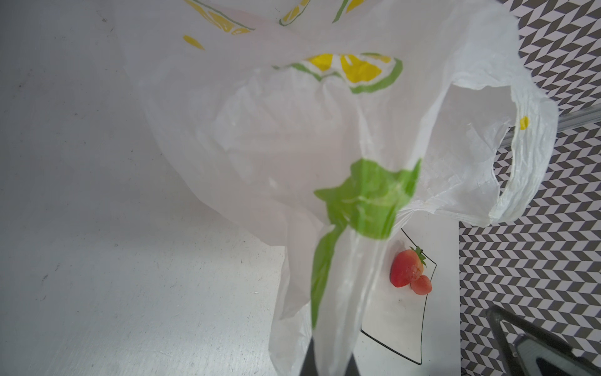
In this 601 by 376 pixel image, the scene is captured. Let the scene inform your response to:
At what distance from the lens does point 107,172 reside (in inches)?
7.60

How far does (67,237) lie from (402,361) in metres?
0.55

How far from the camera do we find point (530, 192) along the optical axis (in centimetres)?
18.3

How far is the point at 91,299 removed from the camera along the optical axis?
177 mm

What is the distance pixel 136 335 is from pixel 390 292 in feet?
1.35

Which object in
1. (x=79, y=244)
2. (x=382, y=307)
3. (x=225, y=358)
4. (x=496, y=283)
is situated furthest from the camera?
(x=496, y=283)

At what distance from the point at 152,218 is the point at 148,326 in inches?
3.75

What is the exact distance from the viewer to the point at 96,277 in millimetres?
180

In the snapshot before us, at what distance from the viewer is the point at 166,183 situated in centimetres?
22.1

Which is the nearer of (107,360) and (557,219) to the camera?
(107,360)

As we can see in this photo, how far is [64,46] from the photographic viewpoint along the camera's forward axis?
0.19m

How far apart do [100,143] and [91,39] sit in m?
0.09

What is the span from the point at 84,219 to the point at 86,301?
2.53 inches

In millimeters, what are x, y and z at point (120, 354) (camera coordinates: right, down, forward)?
(-172, 126, 184)

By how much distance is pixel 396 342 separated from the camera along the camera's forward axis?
0.43 m

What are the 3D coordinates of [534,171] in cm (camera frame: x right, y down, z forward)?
(18.3, -2.3, 17.4)

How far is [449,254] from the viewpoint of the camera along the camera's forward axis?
26.51 inches

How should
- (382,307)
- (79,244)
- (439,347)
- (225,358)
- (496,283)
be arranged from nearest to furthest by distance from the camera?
(79,244) → (225,358) → (382,307) → (439,347) → (496,283)

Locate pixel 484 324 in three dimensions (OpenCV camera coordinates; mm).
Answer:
(525, 359, 648)

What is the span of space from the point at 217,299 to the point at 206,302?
12 mm

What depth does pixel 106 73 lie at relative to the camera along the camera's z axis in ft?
0.66

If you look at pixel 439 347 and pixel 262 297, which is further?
pixel 439 347

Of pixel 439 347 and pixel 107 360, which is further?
pixel 439 347
